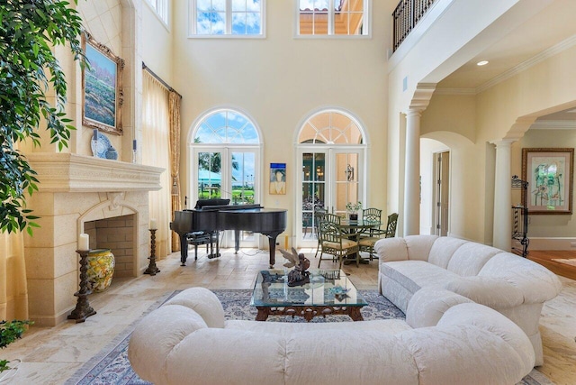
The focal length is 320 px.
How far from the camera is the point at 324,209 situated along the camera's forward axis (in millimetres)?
7465

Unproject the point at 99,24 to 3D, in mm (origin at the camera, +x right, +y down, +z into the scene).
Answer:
(-2533, -2249, 4293)

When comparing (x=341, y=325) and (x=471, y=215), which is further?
(x=471, y=215)

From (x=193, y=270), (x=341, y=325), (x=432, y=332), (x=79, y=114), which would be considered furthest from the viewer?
(x=193, y=270)

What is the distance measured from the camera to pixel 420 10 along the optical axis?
215 inches

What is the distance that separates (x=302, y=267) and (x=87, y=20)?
4.05 m

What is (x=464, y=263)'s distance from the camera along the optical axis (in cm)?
346

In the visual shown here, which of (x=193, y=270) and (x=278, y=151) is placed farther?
(x=278, y=151)

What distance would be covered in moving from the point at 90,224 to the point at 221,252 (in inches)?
106

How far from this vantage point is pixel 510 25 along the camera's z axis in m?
3.37

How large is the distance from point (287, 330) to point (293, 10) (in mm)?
7188

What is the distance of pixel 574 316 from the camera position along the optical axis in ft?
11.6

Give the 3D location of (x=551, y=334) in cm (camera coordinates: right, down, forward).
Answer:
(256, 138, 311)

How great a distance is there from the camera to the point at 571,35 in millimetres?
4164

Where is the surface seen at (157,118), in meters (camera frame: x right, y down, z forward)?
(-2.53, -1.44, 6.22)

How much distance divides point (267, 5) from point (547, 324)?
7.52 m

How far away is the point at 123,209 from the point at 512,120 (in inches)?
260

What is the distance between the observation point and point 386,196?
735cm

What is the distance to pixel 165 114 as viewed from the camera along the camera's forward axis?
658 cm

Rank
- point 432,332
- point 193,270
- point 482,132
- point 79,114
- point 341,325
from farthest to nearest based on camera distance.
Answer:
1. point 482,132
2. point 193,270
3. point 79,114
4. point 341,325
5. point 432,332

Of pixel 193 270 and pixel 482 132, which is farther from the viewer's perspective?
pixel 482 132

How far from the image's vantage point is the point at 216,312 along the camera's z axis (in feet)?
6.84

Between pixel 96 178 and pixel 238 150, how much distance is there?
3.89 m
